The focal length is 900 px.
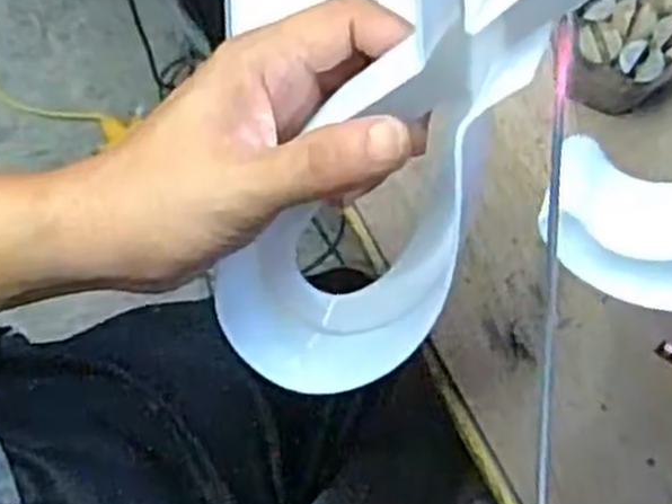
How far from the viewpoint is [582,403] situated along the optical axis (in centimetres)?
49.9

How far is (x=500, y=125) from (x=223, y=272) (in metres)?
0.22

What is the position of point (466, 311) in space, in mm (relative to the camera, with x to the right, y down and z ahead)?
(76, 35, 518)

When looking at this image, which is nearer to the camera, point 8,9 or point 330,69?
point 330,69

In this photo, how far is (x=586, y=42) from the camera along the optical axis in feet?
1.65

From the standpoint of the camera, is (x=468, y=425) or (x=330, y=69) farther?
(x=468, y=425)

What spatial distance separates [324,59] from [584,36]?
0.23 m

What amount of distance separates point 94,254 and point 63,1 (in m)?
1.19

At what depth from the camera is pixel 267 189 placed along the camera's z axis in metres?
0.30

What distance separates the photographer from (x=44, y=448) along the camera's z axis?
454mm

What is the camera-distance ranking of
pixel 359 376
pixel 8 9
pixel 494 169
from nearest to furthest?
pixel 359 376
pixel 494 169
pixel 8 9

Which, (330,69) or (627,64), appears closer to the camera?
(330,69)

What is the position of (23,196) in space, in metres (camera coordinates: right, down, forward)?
(-0.111, -0.019, 0.330)

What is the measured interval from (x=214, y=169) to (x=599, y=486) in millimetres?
312

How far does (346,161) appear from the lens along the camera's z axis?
0.950 ft

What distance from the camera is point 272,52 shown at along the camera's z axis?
0.32m

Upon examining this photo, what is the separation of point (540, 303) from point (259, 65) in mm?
261

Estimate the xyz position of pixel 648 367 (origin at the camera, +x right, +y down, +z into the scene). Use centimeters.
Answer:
(17.9, 6.6, 49.9)

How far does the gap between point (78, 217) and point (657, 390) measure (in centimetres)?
33.8

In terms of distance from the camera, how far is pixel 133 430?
0.48 metres

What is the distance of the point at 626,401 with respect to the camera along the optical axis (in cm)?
49.9

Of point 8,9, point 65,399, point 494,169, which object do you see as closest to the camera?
point 65,399

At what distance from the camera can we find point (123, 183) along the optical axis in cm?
31.6
